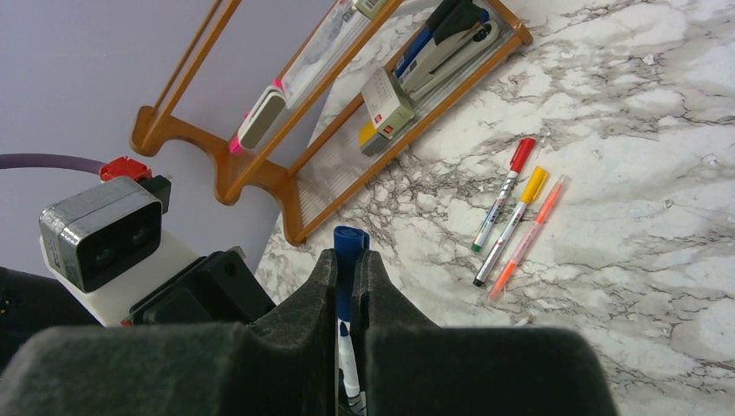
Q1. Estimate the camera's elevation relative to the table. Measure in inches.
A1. 14.8 inches

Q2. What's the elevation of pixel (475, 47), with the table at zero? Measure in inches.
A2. 0.9 inches

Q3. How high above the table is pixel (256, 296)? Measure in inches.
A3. 10.7 inches

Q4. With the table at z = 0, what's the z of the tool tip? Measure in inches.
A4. 11.0 inches

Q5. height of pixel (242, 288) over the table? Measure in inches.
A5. 11.0 inches

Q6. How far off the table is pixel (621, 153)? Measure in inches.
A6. 0.0 inches

